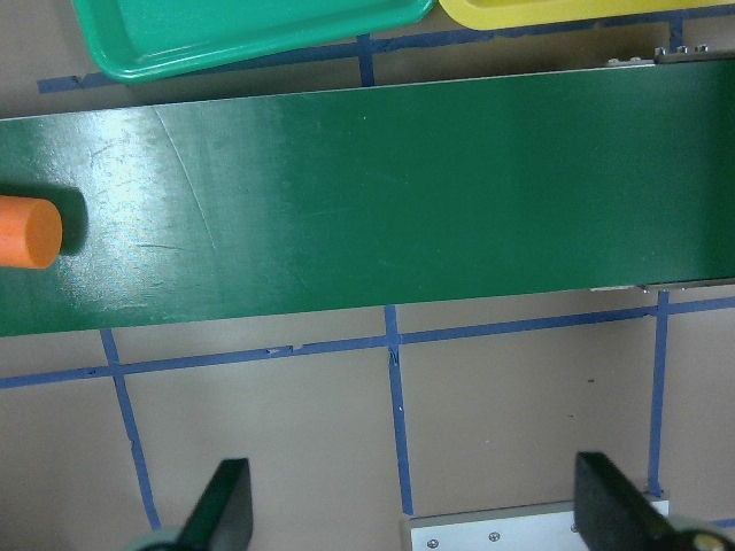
Relative to the camera, the surface at (x=539, y=35) sits at a depth of 401 mm.
Seen from the camera, the surface at (x=87, y=241) lies at a depth of 366 mm.
The surface at (x=176, y=77) lies at roughly 404 mm from the camera.
